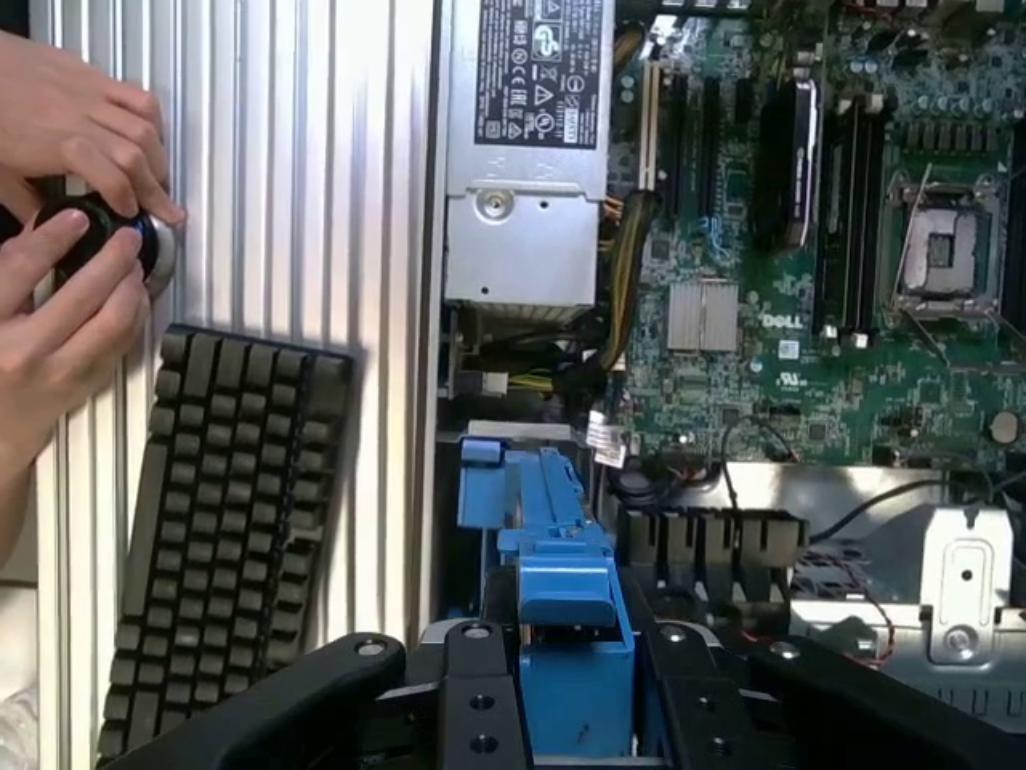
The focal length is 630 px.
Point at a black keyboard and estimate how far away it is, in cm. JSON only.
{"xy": [241, 464], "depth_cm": 40.1}
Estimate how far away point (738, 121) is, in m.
0.405
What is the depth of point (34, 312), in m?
0.366
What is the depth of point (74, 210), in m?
0.375
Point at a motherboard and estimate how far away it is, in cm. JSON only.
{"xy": [831, 289], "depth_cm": 40.2}
